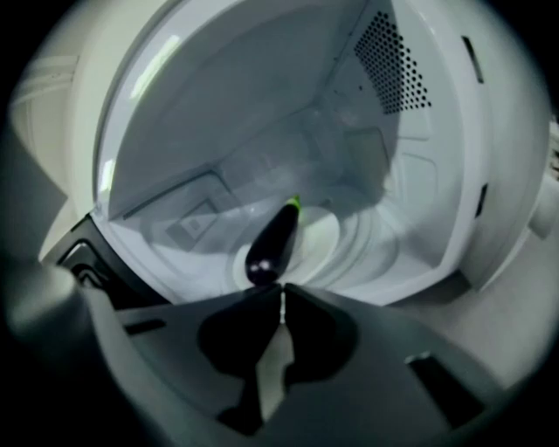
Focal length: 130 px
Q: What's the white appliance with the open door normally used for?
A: It's a microwave, normally used for heating food.
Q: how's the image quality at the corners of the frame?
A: Dark and blurry
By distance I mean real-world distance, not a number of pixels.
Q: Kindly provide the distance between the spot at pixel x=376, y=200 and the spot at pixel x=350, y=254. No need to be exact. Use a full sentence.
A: Measured point to point, the spot at pixel x=376, y=200 and the spot at pixel x=350, y=254 are 0.09 metres apart.
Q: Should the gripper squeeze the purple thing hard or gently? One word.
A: Gently
